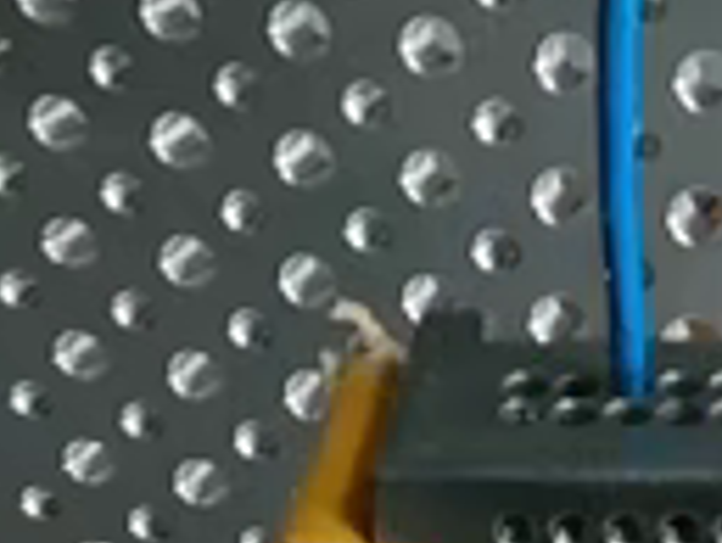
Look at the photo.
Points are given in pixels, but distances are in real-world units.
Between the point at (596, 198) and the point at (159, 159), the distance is 68 millimetres.
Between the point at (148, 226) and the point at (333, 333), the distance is 33 millimetres.
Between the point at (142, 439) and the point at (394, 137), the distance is 74 millimetres.
